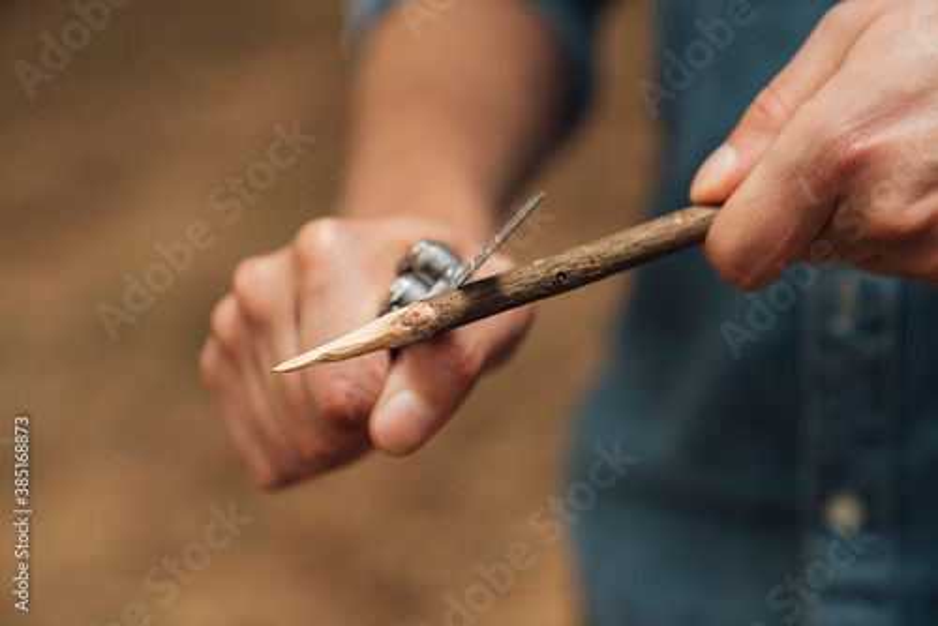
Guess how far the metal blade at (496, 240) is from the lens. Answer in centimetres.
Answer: 60.4
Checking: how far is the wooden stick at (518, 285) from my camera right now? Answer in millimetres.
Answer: 608
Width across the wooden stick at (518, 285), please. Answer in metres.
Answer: 0.016
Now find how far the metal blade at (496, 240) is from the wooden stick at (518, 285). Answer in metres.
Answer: 0.022
